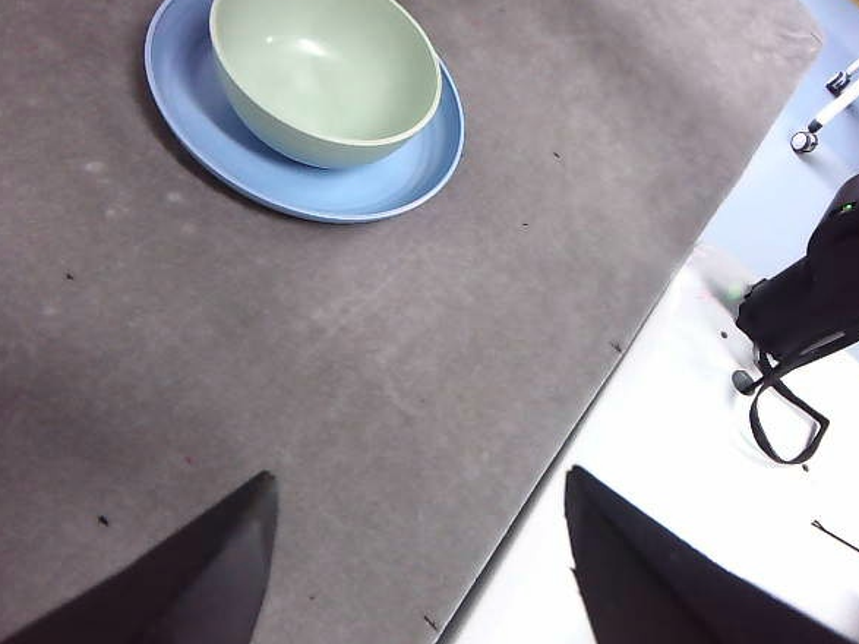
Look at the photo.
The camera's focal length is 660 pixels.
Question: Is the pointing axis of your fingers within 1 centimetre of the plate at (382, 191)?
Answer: no

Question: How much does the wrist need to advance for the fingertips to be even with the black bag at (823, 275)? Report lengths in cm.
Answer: The black bag at (823, 275): 31.4 centimetres.

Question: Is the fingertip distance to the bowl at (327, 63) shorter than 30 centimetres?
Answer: no

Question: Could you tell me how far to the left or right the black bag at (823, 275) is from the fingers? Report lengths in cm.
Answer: Estimate: 25.9 centimetres right.

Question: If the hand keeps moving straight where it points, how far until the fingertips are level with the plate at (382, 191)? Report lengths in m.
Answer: Approximately 0.331 metres.

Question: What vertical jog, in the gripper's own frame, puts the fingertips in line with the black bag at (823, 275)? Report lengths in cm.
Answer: It's 4.9 centimetres down in the gripper's frame.

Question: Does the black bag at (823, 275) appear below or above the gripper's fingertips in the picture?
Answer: In the picture, the black bag at (823, 275) is above the gripper's fingertips.

